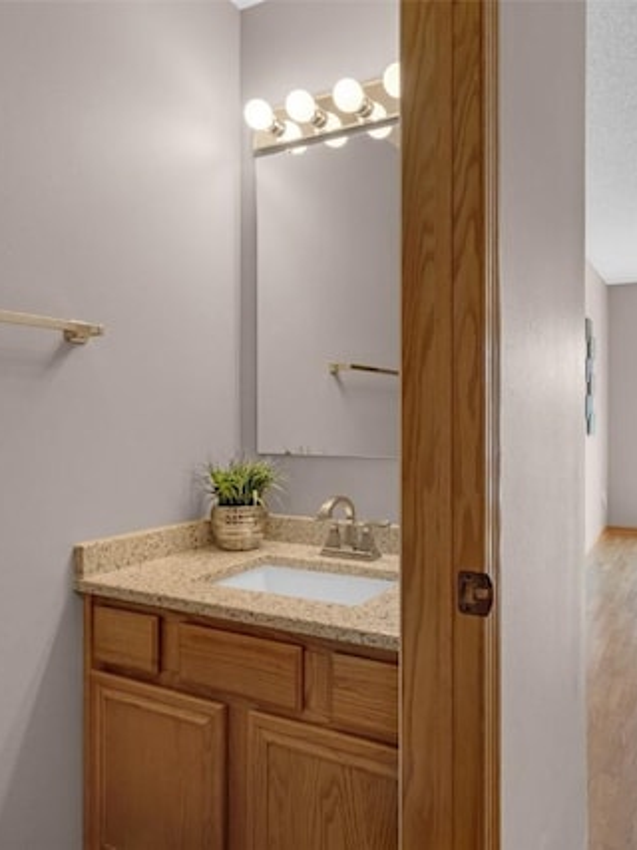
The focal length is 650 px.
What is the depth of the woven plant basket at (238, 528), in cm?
180.3
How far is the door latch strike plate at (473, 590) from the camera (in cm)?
84.8
